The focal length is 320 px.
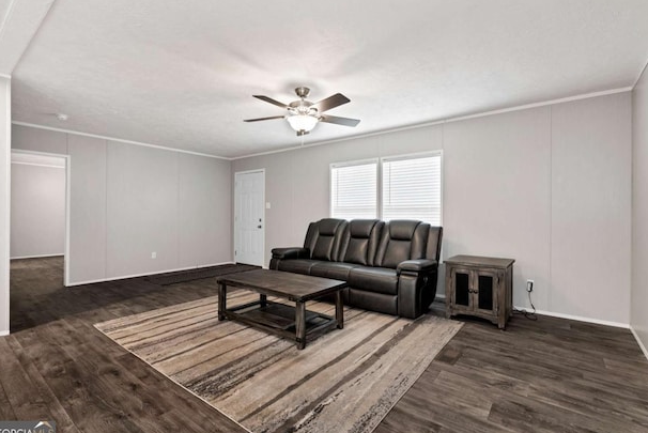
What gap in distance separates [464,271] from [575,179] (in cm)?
163

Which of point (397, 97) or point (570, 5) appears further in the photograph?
point (397, 97)

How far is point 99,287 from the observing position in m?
5.19

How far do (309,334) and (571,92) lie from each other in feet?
12.3

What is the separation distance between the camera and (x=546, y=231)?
12.1 feet

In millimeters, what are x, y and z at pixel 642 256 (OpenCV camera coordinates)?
(2828, 351, 2775)

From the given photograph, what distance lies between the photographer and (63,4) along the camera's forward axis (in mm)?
2042

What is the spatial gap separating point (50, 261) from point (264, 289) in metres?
7.79

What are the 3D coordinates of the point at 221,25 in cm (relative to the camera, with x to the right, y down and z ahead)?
(-71, -133, 222)

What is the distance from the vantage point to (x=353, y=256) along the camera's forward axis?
4.65 metres

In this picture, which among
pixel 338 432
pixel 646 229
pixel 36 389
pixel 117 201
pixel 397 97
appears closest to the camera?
pixel 338 432

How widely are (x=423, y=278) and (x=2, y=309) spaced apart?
14.1 feet

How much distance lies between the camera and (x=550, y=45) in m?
2.45

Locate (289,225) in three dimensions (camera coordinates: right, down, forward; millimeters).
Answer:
(-694, 171, 6401)

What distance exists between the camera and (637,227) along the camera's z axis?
2.94 metres

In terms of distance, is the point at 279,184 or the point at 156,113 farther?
the point at 279,184

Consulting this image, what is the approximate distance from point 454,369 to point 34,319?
4.40 m

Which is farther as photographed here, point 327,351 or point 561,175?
point 561,175

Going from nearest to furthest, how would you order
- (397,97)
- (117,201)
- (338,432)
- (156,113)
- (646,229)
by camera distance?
(338,432) → (646,229) → (397,97) → (156,113) → (117,201)

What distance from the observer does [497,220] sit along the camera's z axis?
4.03 meters

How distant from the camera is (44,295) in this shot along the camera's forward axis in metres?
4.65

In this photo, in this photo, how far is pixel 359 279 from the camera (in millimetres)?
3874

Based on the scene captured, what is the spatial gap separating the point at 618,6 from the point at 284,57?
2301 mm
